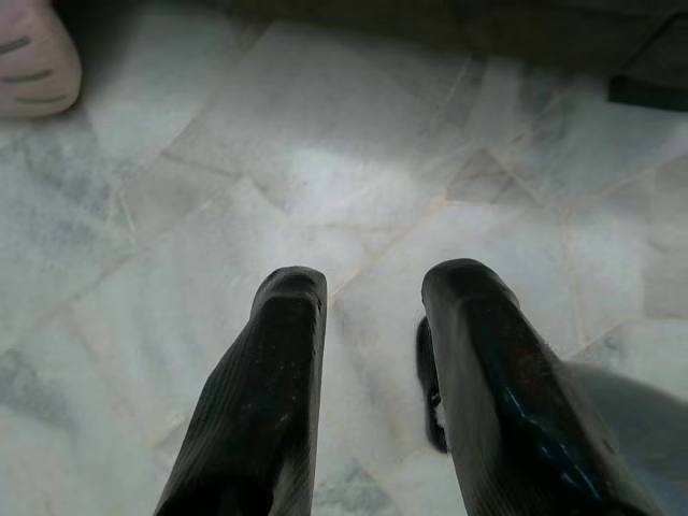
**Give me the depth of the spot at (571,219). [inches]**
I'd estimate 25.3 inches.

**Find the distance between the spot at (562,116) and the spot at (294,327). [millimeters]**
Approximately 718 millimeters.

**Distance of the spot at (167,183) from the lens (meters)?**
Somewhere near 0.719 meters.

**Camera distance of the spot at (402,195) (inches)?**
Roughly 26.3 inches.

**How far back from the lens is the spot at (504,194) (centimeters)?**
Looks like 65.5 centimeters.

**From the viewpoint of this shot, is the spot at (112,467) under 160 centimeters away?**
Yes

